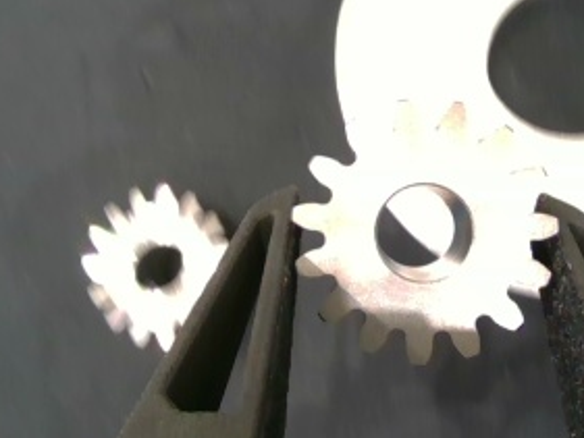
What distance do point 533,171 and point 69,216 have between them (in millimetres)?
161

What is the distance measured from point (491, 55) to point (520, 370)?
9.6 cm

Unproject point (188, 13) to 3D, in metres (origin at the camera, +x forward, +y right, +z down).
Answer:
(0.224, -0.033, -0.067)

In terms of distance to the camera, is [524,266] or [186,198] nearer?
[524,266]

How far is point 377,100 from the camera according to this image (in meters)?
0.203

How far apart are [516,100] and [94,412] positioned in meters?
0.161

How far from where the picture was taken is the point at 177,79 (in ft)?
0.726

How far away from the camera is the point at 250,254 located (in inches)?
4.04

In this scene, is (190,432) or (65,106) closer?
(190,432)

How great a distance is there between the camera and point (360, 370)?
200 mm

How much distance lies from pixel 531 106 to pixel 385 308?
12.2cm

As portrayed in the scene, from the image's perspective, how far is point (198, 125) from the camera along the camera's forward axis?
0.218 meters

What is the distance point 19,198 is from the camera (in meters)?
0.226

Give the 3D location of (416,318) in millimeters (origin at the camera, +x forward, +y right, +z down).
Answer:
(103, 20, 15)

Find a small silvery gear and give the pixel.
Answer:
(427, 252)

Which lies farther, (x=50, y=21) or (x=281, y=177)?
(x=50, y=21)

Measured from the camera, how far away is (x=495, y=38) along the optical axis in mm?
204

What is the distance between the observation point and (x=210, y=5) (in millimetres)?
223
